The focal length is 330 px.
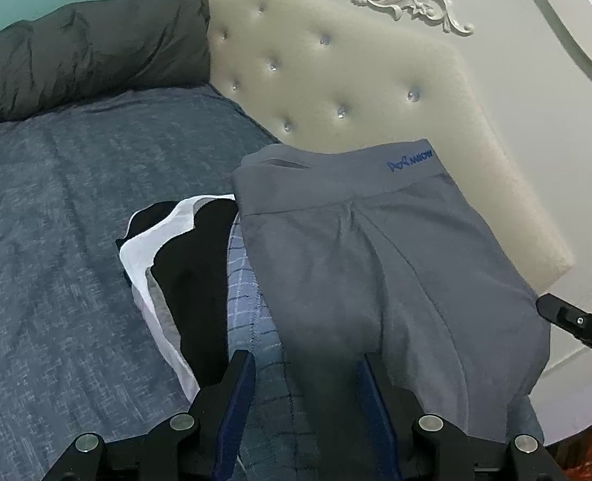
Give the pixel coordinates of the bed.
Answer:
(9,249)

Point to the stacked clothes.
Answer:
[196,281]

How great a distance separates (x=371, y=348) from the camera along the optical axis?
0.419 feet

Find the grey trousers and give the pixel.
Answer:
[385,281]

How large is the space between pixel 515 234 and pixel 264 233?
40.7 cm

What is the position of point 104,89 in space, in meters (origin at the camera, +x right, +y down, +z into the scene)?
(-0.422, -0.344, 0.590)

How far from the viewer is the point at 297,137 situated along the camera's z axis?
0.631 m

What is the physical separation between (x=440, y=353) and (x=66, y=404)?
0.355 m

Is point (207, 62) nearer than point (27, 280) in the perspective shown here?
No

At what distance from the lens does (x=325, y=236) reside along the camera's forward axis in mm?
166

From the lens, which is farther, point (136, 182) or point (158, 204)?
point (136, 182)

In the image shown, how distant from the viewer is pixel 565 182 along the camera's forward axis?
33.7cm

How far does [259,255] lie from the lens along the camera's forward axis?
6.18 inches

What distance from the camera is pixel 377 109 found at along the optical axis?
496 mm

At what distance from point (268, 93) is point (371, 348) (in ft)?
2.062

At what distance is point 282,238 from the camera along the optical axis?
163 mm

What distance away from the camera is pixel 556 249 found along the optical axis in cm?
36.5

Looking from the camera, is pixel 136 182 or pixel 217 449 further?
pixel 136 182

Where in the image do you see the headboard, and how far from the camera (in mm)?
(357, 94), 509 mm

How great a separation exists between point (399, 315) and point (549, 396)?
21.23 inches

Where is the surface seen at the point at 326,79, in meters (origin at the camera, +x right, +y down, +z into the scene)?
(0.051, -0.287, 0.539)
